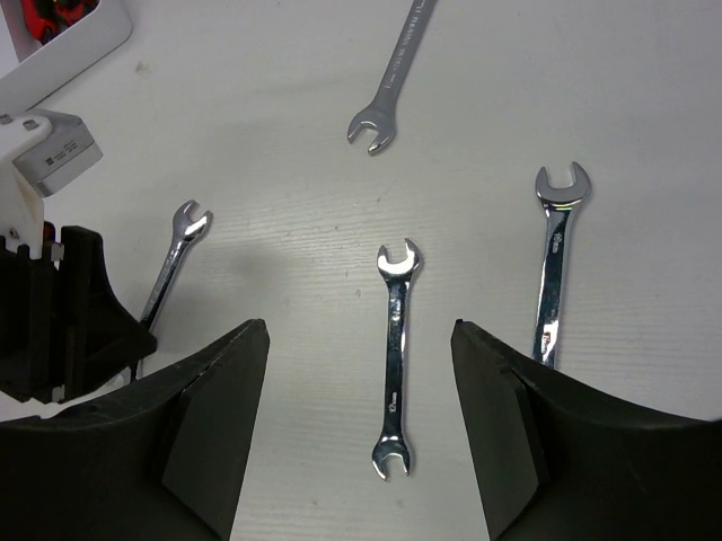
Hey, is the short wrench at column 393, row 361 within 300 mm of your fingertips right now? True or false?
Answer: True.
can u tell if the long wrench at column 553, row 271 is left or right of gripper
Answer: Right.
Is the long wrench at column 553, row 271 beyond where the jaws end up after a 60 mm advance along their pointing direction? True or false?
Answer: True.
